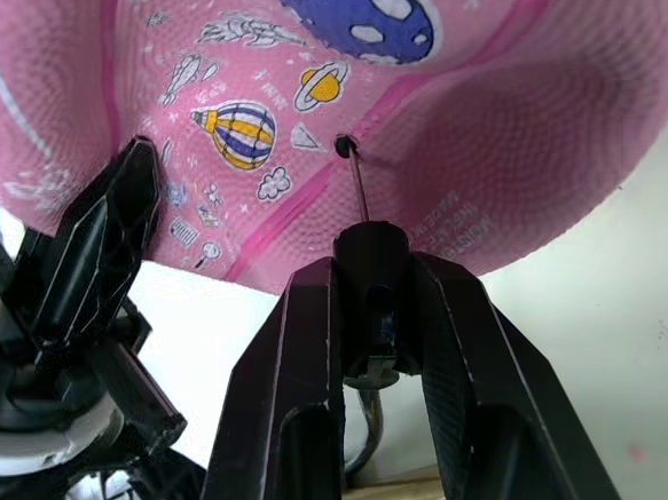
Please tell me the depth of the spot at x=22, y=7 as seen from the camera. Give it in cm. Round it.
It's about 7 cm away.
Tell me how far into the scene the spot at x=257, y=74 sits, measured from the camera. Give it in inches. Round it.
Estimated at 5 in.
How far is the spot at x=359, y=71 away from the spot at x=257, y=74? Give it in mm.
~28 mm
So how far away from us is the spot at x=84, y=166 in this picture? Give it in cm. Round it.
It's about 12 cm away.
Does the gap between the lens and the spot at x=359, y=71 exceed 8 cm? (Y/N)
Y
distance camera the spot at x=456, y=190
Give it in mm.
Depth: 106 mm.
